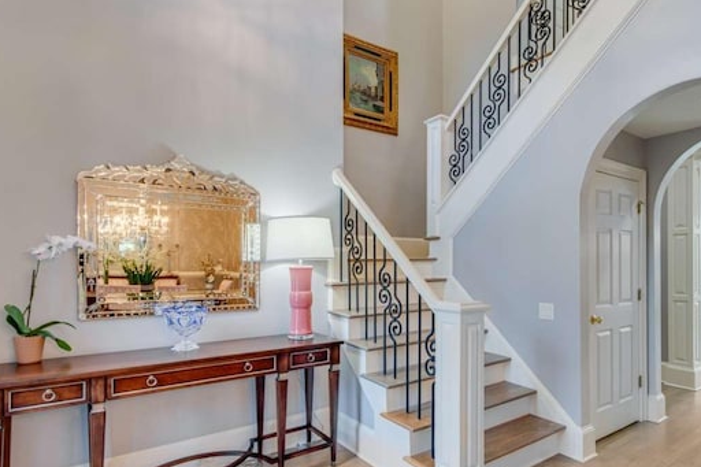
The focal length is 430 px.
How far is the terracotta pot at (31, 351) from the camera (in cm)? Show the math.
Endpoints: (13, 342), (45, 342)
Real size: about 17.2 cm
Size in pixels = 45 - 13 = 32 px
Depth = focal length * real size / size in pixels = 430 * 17.2 / 32 = 231.1 cm
